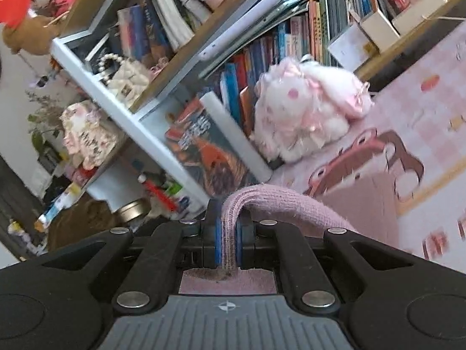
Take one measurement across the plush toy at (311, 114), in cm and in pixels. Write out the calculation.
True size ≈ 16.5 cm
Edges: (307, 154), (317, 63)
Size in the image = √((317 − 307)² + (154 − 63)²) = 92 px
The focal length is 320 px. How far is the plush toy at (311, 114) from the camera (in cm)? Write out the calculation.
Depth = focal length × true size ÷ size in the image = 320 × 16.5 ÷ 92 = 57.4 cm
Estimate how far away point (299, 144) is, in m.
0.570
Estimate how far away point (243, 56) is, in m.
0.692
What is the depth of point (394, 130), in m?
0.405
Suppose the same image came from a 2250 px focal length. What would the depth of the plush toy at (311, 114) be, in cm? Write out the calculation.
Depth = focal length × true size ÷ size in the image = 2250 × 16.5 ÷ 92 = 403.5 cm
